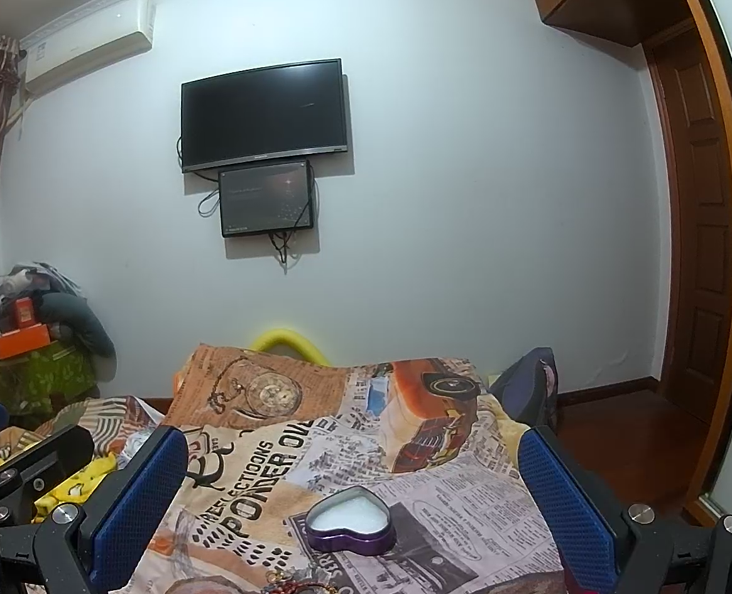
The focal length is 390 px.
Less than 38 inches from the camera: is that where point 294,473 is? Yes
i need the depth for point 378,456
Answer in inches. About 22.0 inches
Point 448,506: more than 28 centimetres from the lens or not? Yes
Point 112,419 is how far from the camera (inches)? About 39.3 inches
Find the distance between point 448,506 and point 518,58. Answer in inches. About 75.5 inches
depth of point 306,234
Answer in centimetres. About 161.9 centimetres
